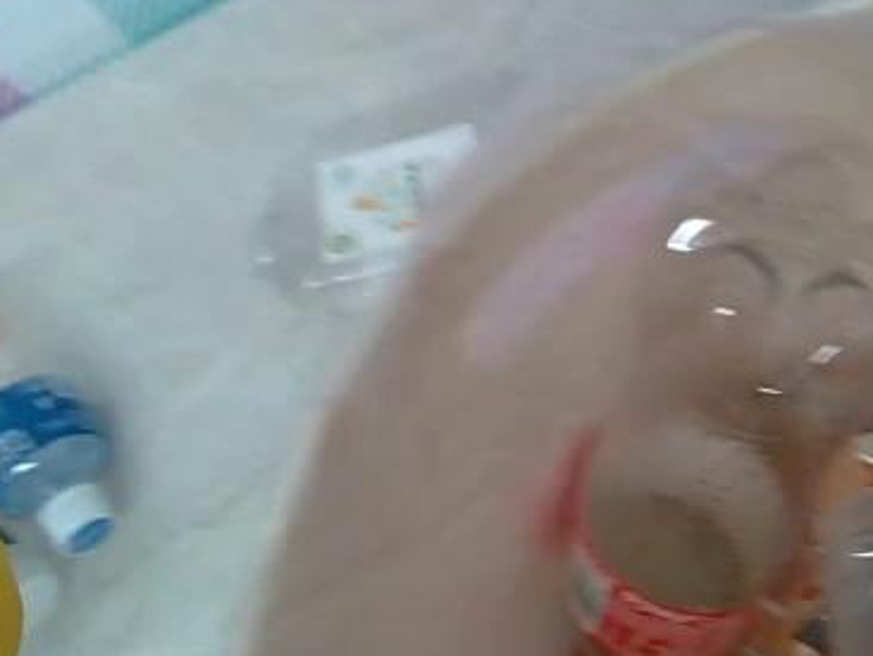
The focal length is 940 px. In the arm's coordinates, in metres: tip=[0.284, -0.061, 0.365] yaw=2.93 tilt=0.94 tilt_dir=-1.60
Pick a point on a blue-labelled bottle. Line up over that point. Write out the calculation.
Blue-labelled bottle: pixel (34, 447)
Where the gripper would land: (650, 649)
Offset right in the image ≈ -0.309 m
Offset up in the image ≈ 0.100 m
Image right, in the arm's axes = (cos(yaw), sin(yaw)) = (cos(2.93), sin(2.93)) = (-0.978, 0.210)
Image up, in the arm's axes = (-sin(yaw), cos(yaw)) = (-0.210, -0.978)
Move = offset right · image right + offset up · image up = -0.309 · (-0.978, 0.210) + 0.100 · (-0.210, -0.978) = (0.281, -0.163) m
Target = tip + move = (0.284, -0.061) + (0.281, -0.163) = (0.565, -0.224) m
Length of the move = √(0.281² + (-0.163)²) = 0.325 m
Lined up before moving (within 0.02 m)? 0.325 ≥ 0.02, so no
